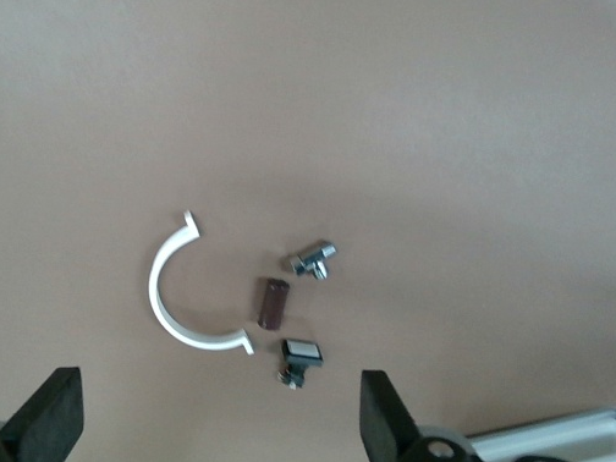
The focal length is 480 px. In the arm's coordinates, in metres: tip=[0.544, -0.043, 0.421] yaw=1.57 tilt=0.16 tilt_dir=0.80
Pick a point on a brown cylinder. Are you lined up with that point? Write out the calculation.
Brown cylinder: pixel (275, 297)
Spot straight below the gripper: (200, 200)
Error right in the picture ≈ 0.088 m
Error up in the picture ≈ -0.125 m
Picture right, in the arm's axes = (cos(yaw), sin(yaw)) = (cos(1.57), sin(1.57)) = (0.001, 1.000)
Picture up, in the arm's axes = (-sin(yaw), cos(yaw)) = (-1.000, 0.001)
Move = error right * picture right + error up * picture up = 0.088 * (0.001, 1.000) + (-0.125) * (-1.000, 0.001) = (0.125, 0.088) m
Goal = tip + move = (0.544, -0.043) + (0.125, 0.088) = (0.669, 0.045) m
Length of the move = sqrt(0.125^2 + 0.088^2) = 0.153 m
Lined up (within 0.02 m)? 0.153 >= 0.02, so no
